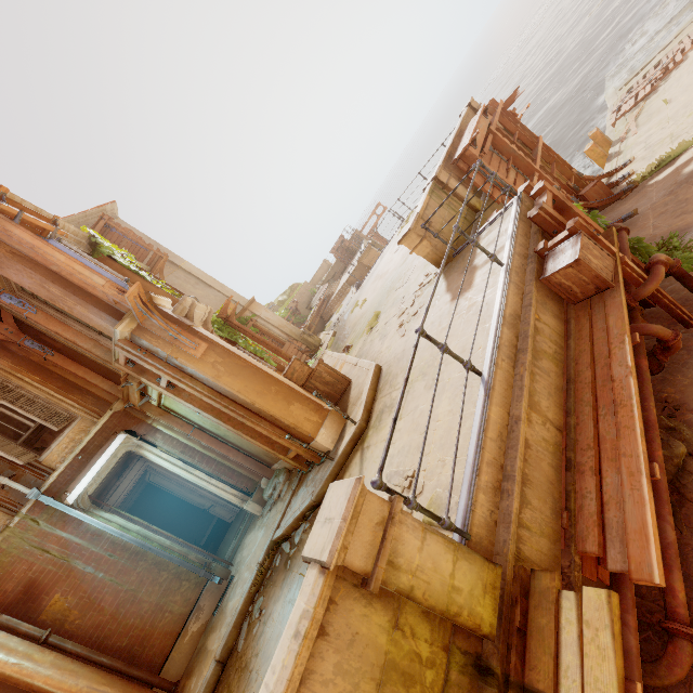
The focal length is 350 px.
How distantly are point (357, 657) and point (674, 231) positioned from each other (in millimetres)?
9562

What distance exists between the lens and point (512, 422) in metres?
3.66

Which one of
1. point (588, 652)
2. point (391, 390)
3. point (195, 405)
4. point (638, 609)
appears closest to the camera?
point (588, 652)

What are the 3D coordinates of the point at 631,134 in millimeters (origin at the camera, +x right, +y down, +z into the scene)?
(11290, -8377, 13711)

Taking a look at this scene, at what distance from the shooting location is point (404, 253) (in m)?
13.3

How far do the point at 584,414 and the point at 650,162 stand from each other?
1104 cm

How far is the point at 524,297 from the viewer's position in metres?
4.82

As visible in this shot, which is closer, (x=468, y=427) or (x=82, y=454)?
(x=468, y=427)

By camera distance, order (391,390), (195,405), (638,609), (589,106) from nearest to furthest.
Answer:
(638,609) < (391,390) < (195,405) < (589,106)

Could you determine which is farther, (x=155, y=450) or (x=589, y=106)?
(x=589, y=106)

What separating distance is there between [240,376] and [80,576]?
17.4 feet

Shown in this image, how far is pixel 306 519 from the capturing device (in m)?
6.40

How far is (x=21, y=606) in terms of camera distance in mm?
6551

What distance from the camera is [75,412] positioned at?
834cm

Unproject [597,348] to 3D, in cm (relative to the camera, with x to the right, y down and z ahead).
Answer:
(305, 2, 422)

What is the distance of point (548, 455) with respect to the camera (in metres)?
3.64

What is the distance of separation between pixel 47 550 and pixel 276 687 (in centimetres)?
783

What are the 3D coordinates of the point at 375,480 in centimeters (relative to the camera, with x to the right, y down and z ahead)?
(23, 105, 272)

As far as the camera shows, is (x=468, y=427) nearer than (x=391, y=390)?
Yes

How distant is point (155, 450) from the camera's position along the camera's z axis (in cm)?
868

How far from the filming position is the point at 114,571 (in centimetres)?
730

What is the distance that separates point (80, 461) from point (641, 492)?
987 centimetres

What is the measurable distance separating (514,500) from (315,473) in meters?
4.59
